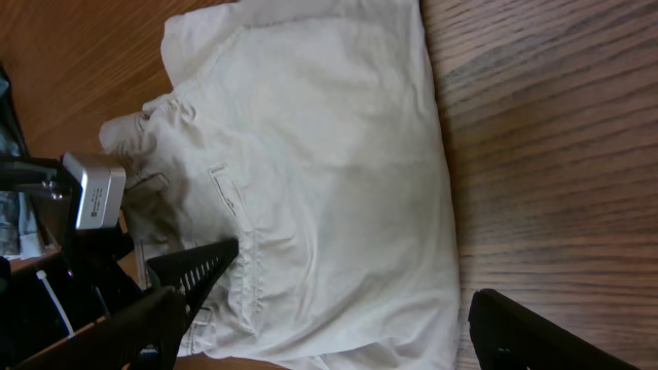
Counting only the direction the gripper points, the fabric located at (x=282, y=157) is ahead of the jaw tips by 5.9 inches.
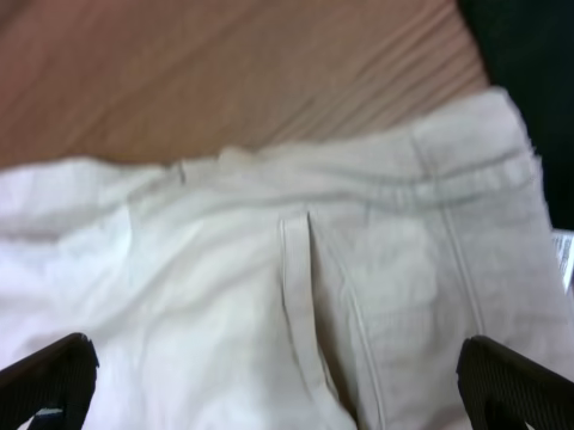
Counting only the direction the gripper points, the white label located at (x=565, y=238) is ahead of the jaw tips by 4.2 inches.
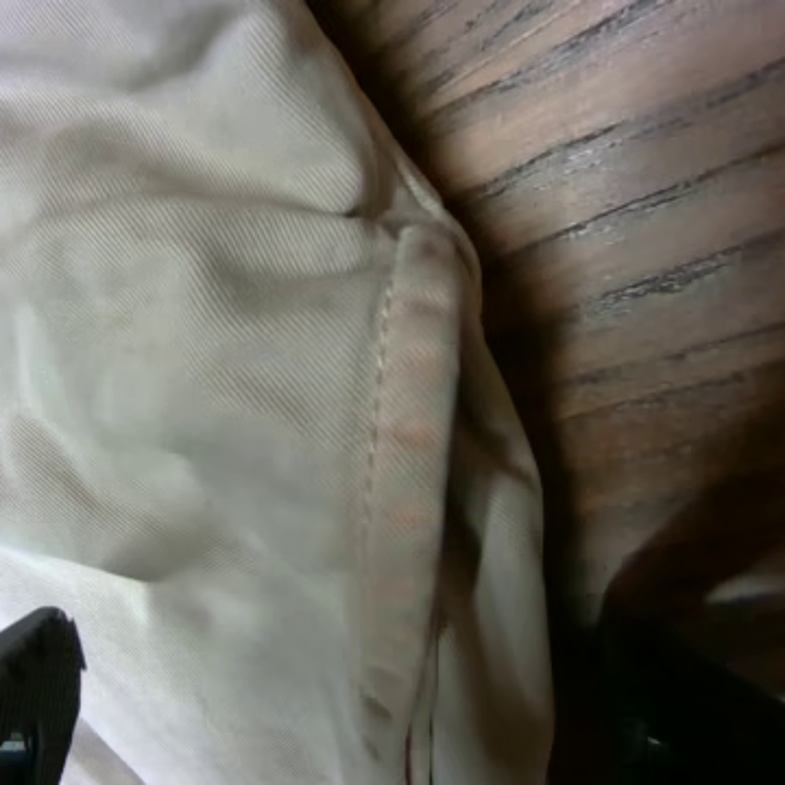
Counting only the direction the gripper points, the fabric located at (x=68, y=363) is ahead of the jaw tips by 1.6 inches.
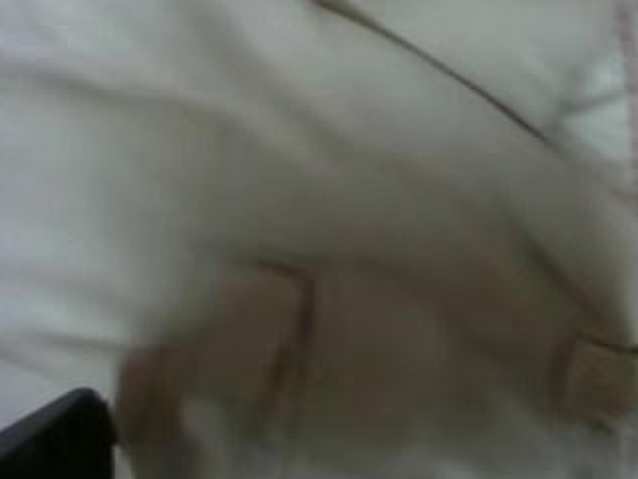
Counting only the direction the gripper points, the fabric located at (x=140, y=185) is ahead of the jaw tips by 1.1 inches.
